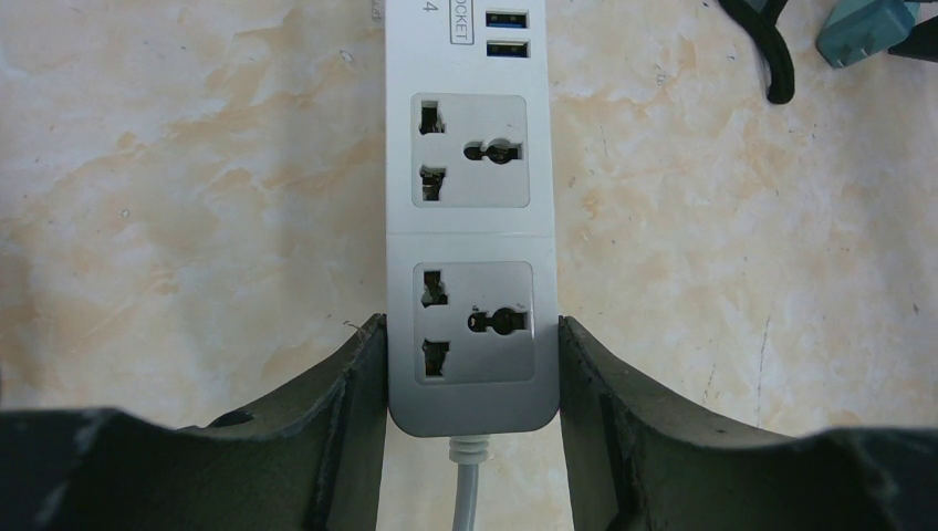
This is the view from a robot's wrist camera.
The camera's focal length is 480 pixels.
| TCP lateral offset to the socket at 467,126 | Left 3 millimeters. |
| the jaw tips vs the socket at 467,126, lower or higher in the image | Lower. |
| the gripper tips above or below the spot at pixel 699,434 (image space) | Above. |
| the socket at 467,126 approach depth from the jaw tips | 37 millimeters. |
